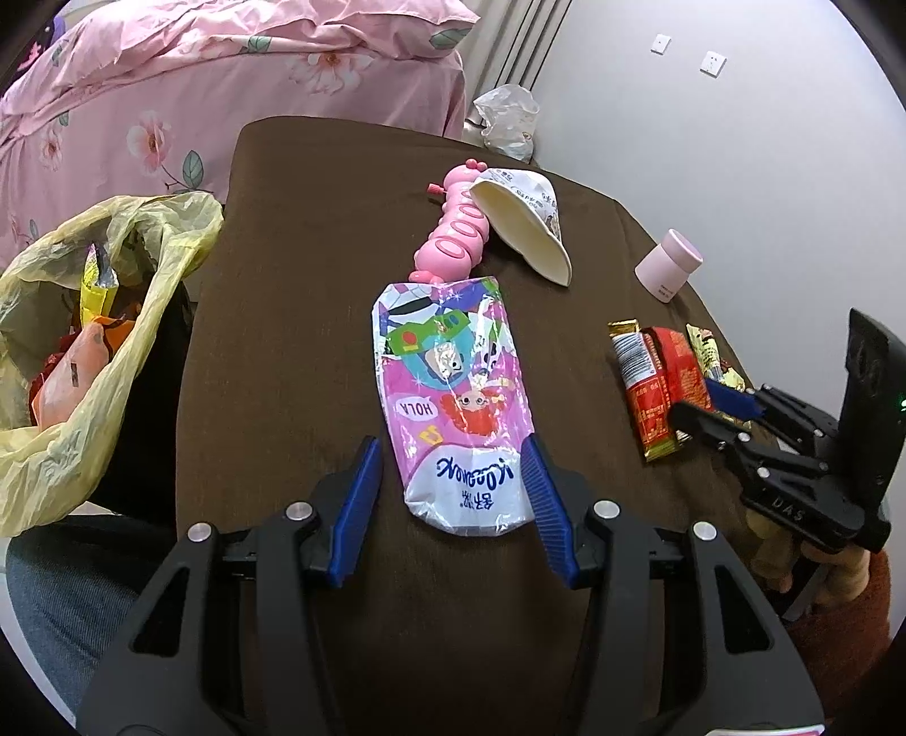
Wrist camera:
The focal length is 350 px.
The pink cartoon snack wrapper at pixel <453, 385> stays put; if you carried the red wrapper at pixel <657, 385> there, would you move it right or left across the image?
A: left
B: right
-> A
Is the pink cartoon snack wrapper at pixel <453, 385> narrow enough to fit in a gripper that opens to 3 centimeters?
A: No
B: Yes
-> A
